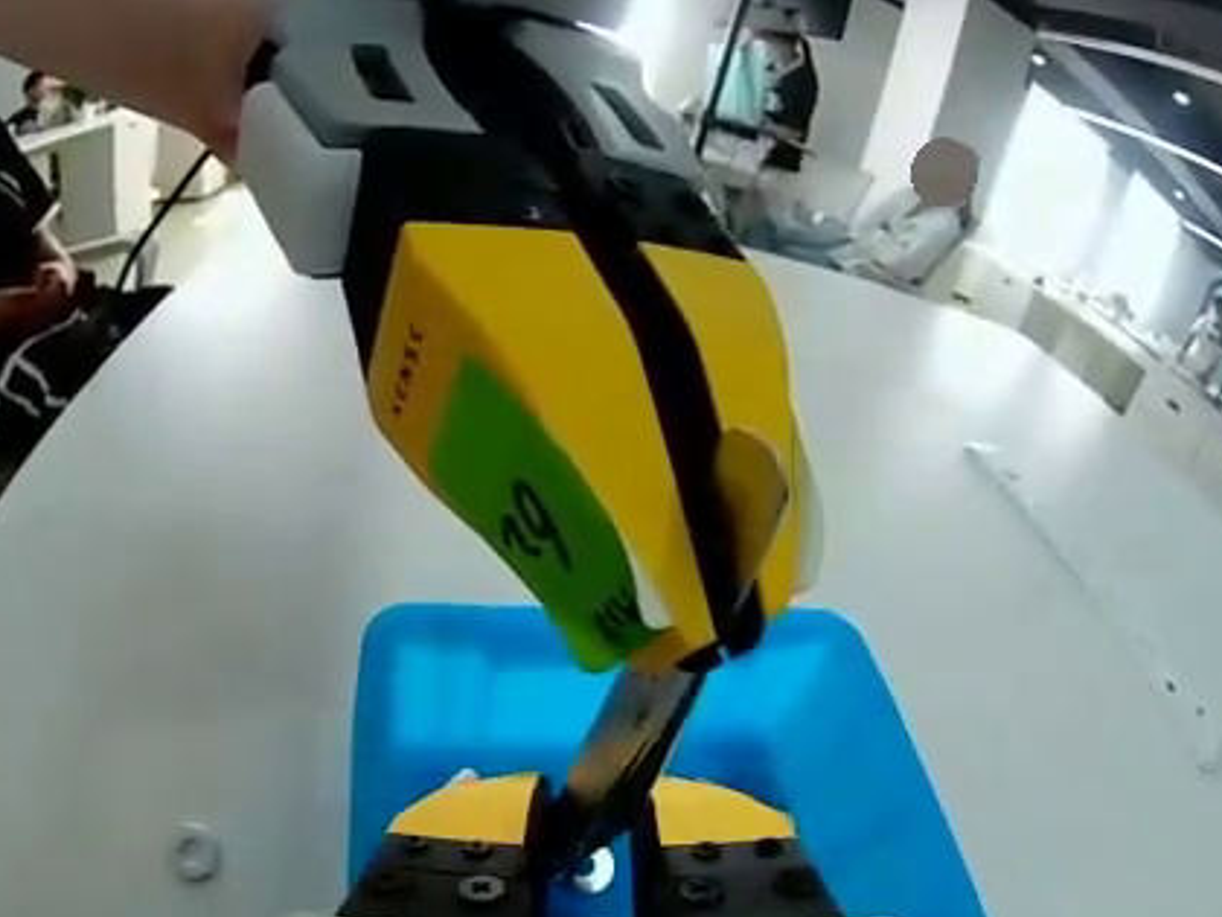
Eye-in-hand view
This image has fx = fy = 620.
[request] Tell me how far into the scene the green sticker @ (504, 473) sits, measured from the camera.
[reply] approx. 5.9 centimetres
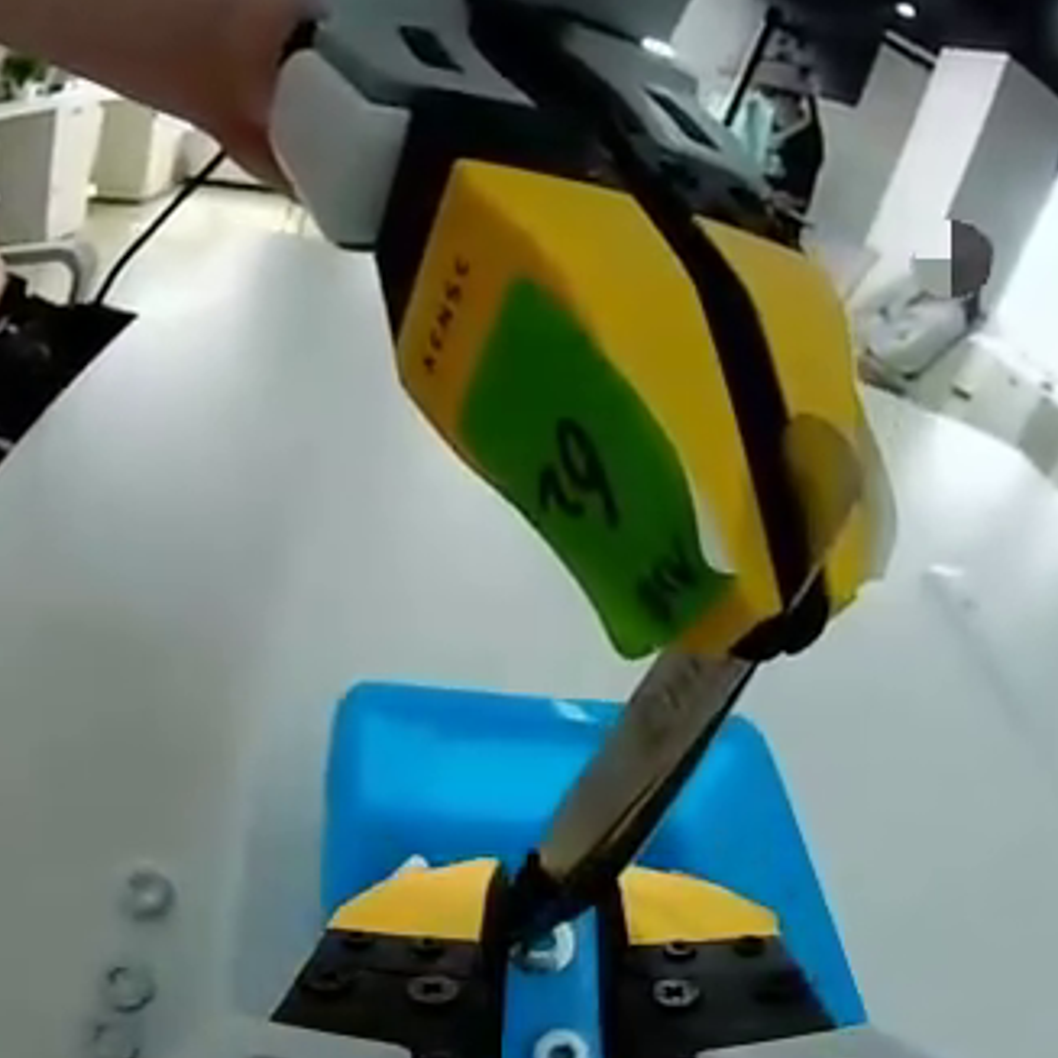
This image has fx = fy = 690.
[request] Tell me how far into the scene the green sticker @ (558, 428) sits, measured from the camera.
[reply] approx. 5.5 centimetres
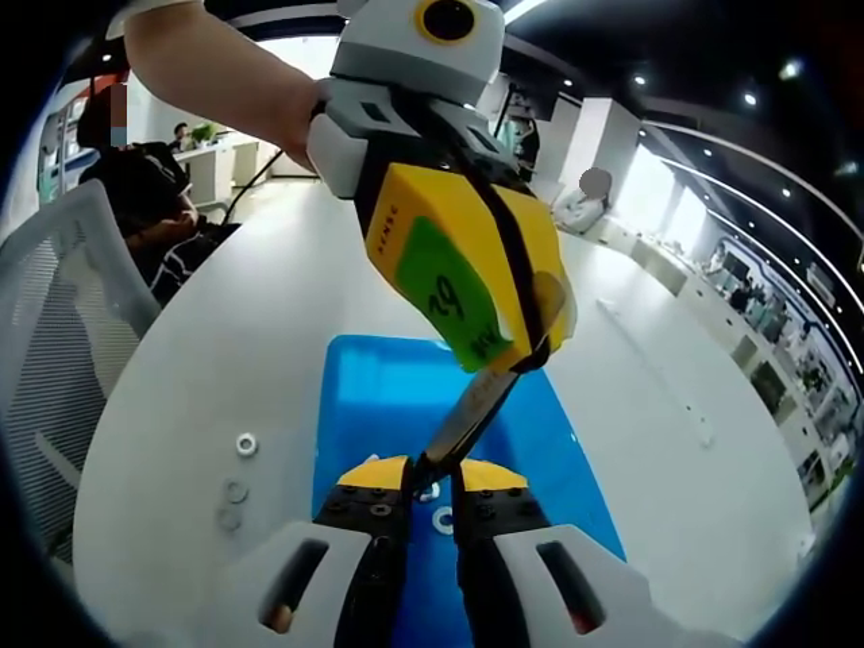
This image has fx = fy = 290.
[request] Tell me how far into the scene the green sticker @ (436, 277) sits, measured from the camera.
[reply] approx. 5.5 centimetres
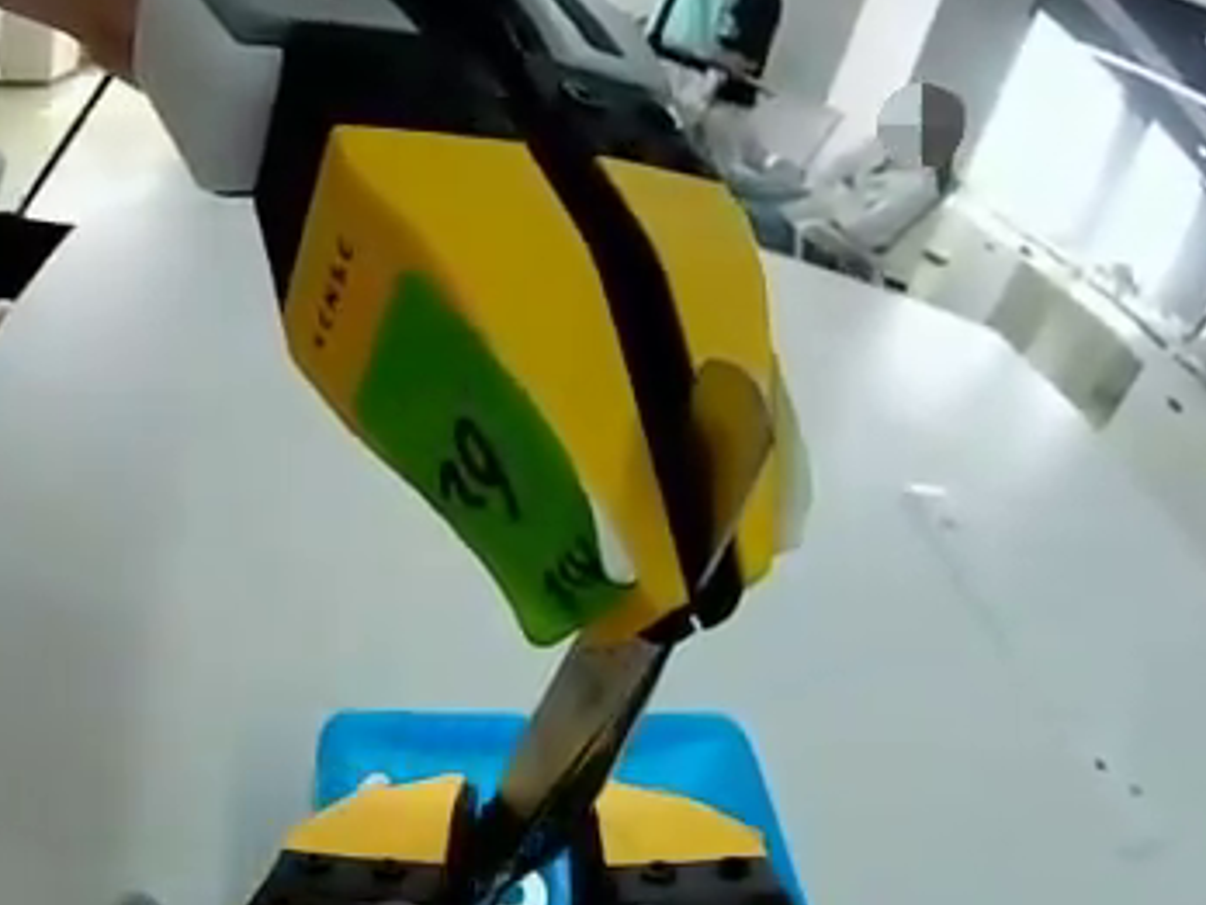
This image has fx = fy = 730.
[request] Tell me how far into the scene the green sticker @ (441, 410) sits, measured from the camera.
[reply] approx. 6.2 centimetres
